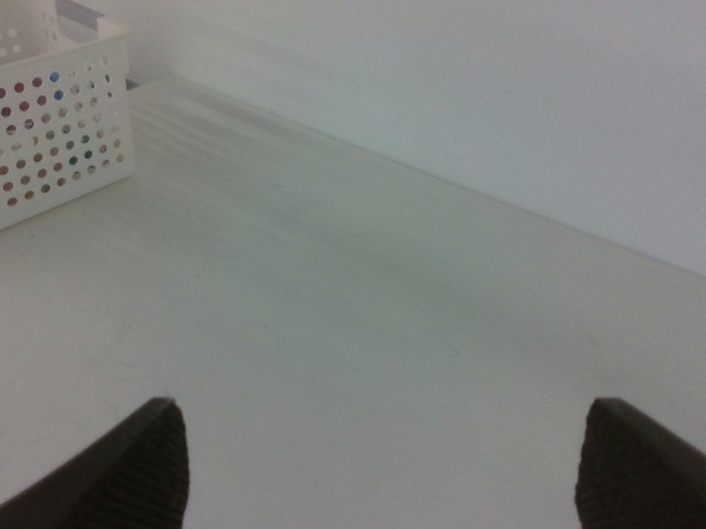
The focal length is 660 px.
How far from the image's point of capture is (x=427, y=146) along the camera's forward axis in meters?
0.695

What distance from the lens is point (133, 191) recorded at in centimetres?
66.3

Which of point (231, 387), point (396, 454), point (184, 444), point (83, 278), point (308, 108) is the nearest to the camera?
point (184, 444)

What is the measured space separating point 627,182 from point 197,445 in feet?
1.360

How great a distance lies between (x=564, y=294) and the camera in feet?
1.825

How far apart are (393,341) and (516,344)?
9.4 cm

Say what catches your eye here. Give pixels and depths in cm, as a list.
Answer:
- dustbin (2, 140): 55.5 cm

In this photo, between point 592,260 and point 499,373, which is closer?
point 499,373

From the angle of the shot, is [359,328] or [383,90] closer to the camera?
[359,328]

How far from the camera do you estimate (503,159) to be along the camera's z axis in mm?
645

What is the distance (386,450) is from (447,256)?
0.715ft

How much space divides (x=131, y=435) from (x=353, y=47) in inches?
25.38

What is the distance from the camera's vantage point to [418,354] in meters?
0.496

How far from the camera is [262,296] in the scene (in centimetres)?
54.3

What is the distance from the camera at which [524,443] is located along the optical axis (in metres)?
0.435

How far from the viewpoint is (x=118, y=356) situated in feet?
1.596

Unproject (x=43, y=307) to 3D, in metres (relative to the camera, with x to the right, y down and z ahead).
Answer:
(-0.243, 0.034, 0.525)

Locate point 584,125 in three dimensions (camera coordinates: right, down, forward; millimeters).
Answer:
(200, -120, 578)
